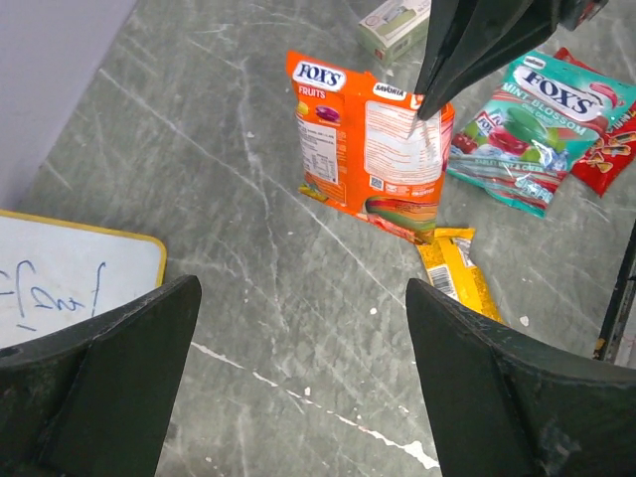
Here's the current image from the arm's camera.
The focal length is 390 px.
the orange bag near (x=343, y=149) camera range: 0.288 m
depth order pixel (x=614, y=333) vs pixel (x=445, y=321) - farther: Pixel (x=614, y=333)
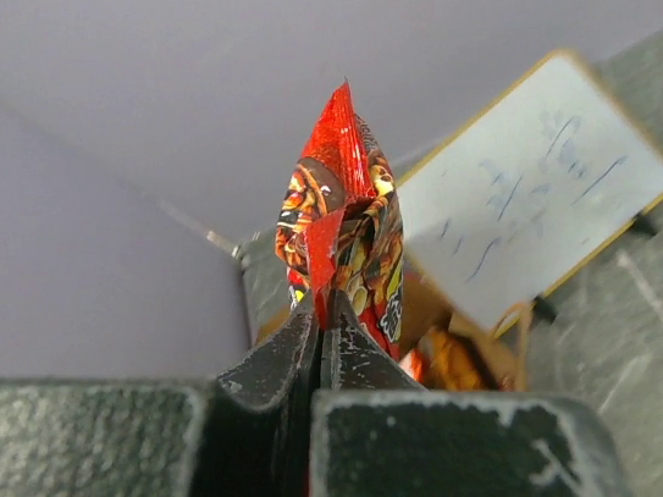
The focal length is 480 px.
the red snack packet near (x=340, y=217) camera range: 0.137 m
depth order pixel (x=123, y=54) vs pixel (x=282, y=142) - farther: Pixel (x=282, y=142)
